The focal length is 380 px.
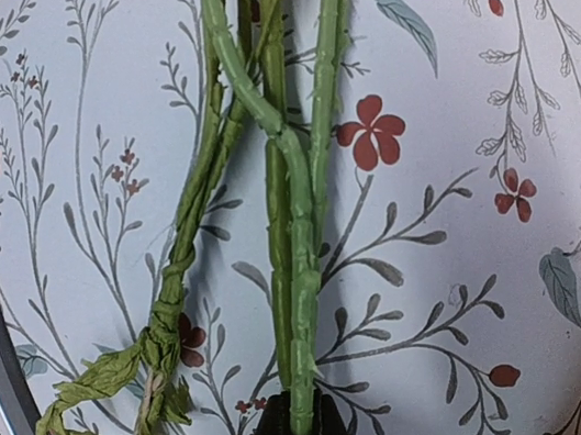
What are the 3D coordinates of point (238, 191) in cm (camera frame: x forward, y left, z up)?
(9.7, 1.3, 0.7)

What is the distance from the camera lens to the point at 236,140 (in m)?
0.10

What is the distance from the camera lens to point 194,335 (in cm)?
9.7

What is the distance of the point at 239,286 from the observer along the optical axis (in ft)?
0.32

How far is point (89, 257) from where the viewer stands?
0.10 metres

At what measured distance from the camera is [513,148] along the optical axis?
9.4cm

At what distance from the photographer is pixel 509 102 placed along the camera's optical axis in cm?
9.5

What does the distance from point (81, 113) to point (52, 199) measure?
2.8 cm

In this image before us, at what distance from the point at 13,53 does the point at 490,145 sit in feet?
0.53

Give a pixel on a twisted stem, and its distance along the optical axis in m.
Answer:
(168, 325), 0.093 m

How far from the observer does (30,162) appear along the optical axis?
10.1cm

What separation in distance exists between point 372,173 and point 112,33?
91 millimetres

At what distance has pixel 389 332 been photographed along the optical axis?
9.5 centimetres

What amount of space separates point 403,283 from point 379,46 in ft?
0.22

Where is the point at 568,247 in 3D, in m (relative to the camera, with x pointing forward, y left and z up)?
(0.093, -0.085, -0.009)
